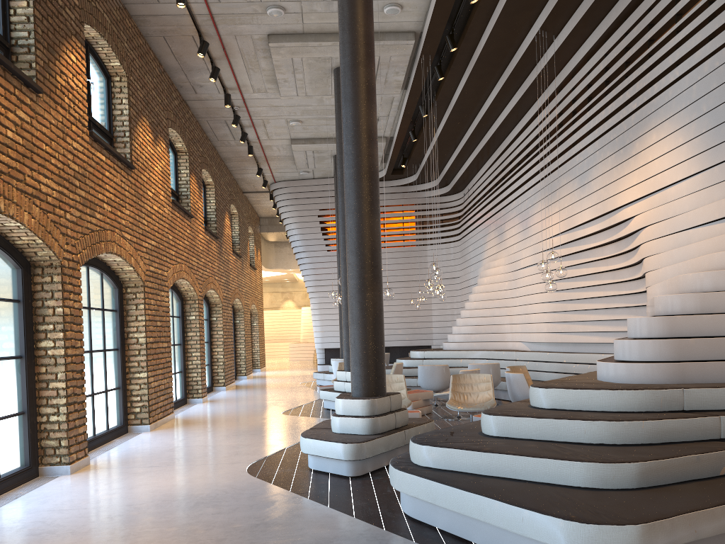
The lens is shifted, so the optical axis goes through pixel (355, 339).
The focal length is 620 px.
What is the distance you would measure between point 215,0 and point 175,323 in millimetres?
6139

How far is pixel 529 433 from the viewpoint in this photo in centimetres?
457

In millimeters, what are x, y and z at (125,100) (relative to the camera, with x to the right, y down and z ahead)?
(-3286, -3424, 8935)

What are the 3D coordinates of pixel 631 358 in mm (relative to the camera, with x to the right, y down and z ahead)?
(2221, 154, 5025)

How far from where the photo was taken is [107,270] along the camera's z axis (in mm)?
8765

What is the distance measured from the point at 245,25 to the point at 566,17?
4.70 m

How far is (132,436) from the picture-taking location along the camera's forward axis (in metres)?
9.02

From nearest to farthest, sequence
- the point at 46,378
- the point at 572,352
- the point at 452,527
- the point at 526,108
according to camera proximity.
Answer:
the point at 452,527 < the point at 46,378 < the point at 572,352 < the point at 526,108

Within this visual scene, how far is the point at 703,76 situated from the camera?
20.2 feet

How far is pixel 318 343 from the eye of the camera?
1989 centimetres

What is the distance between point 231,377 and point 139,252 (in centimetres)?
816

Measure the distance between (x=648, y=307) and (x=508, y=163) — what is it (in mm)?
7418

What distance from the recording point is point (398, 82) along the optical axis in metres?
11.6

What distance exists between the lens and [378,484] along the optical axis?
18.7 feet

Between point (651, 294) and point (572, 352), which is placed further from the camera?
point (572, 352)

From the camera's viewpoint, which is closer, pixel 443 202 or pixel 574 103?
pixel 574 103

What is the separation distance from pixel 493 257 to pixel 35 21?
10.4 metres

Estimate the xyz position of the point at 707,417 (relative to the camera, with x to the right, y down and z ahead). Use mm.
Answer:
(2436, 539, 4315)

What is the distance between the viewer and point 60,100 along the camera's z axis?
663 cm

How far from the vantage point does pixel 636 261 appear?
317 inches

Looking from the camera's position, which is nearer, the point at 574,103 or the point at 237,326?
the point at 574,103

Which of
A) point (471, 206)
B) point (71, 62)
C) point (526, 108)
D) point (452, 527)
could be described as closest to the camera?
point (452, 527)

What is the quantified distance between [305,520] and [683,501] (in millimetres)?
2526
